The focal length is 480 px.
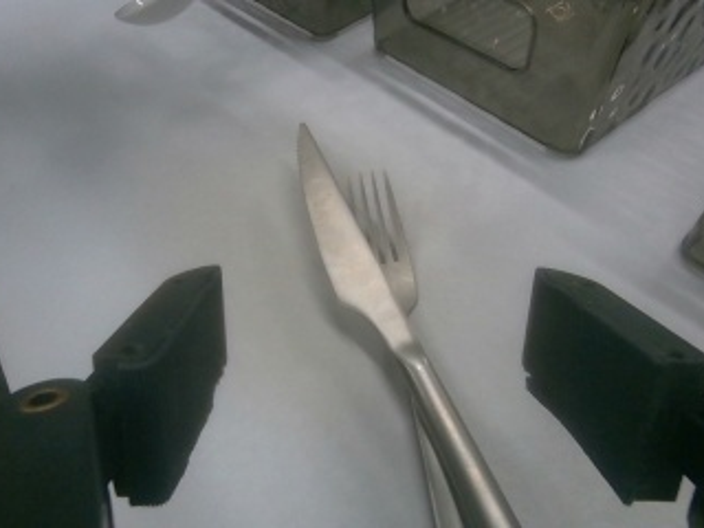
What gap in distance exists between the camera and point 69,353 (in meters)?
0.192

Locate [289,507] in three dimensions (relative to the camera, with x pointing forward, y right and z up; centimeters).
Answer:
(15.4, -2.0, -7.9)

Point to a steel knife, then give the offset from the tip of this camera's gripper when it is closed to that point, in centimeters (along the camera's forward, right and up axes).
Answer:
(344,251), offset (7.6, -0.7, 1.1)

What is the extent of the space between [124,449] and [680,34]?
269 millimetres

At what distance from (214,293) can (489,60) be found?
0.662 feet

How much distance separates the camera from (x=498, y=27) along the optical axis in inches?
8.65

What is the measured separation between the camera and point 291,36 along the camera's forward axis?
1.063ft

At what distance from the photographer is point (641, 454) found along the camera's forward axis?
73 millimetres

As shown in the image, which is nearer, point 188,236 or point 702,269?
point 702,269

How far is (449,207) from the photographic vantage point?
0.223 meters

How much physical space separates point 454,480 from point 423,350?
0.042 m

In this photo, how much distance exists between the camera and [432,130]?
256 millimetres

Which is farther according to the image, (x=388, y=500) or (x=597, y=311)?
(x=388, y=500)

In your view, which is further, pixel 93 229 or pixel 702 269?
pixel 93 229

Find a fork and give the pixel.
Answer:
(388, 227)

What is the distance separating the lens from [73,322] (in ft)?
0.660

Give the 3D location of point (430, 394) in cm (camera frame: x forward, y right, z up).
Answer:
(16.0, 2.6, -4.3)

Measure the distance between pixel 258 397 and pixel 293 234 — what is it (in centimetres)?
7.8

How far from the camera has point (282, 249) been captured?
21.6cm
